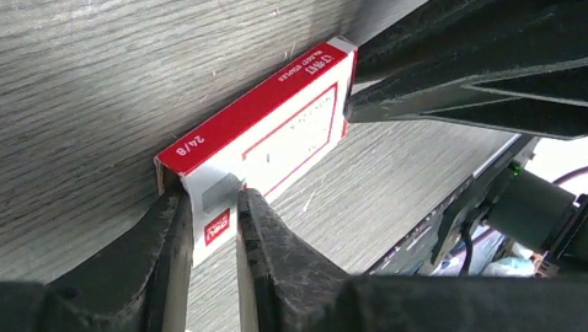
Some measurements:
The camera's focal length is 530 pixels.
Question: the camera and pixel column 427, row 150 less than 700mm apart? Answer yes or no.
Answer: Yes

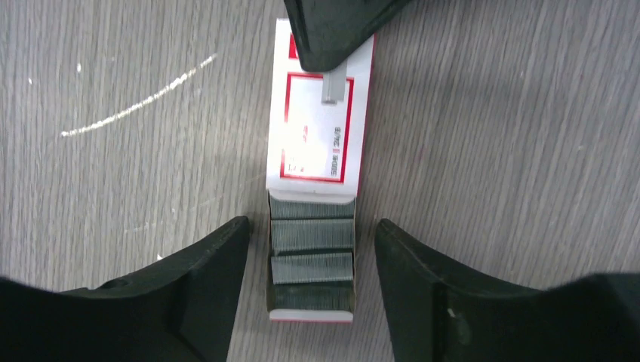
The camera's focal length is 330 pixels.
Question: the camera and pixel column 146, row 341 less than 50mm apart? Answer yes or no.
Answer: No

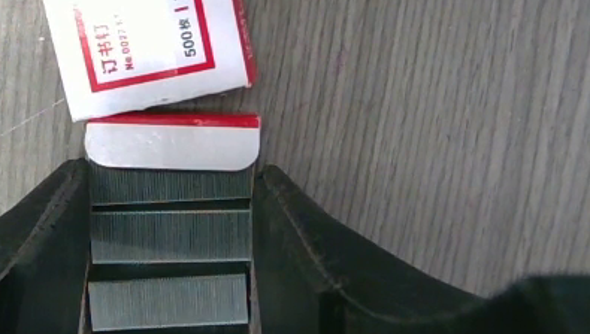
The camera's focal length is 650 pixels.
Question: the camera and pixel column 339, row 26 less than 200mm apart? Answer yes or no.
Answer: Yes

